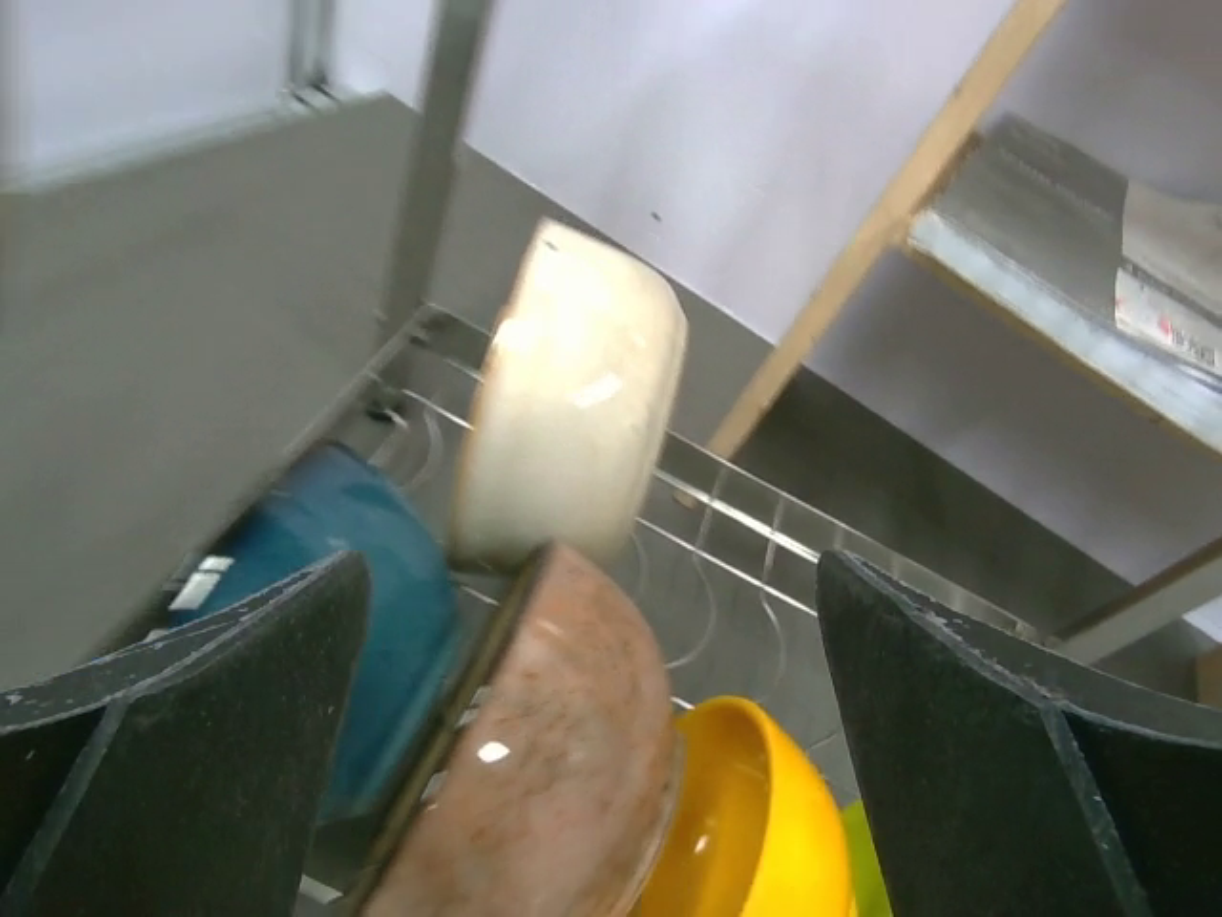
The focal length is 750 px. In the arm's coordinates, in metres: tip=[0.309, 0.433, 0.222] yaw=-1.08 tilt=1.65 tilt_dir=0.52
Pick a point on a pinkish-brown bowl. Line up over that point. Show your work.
Pinkish-brown bowl: pixel (545, 767)
Where the gripper would land: (530, 670)
Gap right in the picture: about 0.008 m
Gap up in the picture: about -0.019 m
Picture right, in the arm's axes = (cos(yaw), sin(yaw)) = (cos(-1.08), sin(-1.08)) = (0.471, -0.882)
Picture up, in the arm's axes = (-sin(yaw), cos(yaw)) = (0.882, 0.471)
Move = gap right * picture right + gap up * picture up = 0.008 * (0.471, -0.882) + (-0.019) * (0.882, 0.471) = (-0.013, -0.016) m
New position = tip + move = (0.309, 0.433) + (-0.013, -0.016) = (0.296, 0.417) m
Distance to move = sqrt((-0.013)^2 + (-0.016)^2) = 0.021 m
Lined up to begin with (within 0.02 m)? 0.021 >= 0.02, so no
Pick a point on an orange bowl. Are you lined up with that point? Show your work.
Orange bowl: pixel (764, 824)
Where the gripper would land: (530, 670)
Gap right in the picture: about 0.079 m
Gap up in the picture: about -0.015 m
Picture right, in the arm's axes = (cos(yaw), sin(yaw)) = (cos(-1.08), sin(-1.08)) = (0.471, -0.882)
Picture up, in the arm's axes = (-sin(yaw), cos(yaw)) = (0.882, 0.471)
Move = gap right * picture right + gap up * picture up = 0.079 * (0.471, -0.882) + (-0.015) * (0.882, 0.471) = (0.024, -0.077) m
New position = tip + move = (0.309, 0.433) + (0.024, -0.077) = (0.333, 0.356) m
Distance to move = sqrt(0.024^2 + (-0.077)^2) = 0.081 m
Lined up (within 0.02 m)? 0.081 >= 0.02, so no
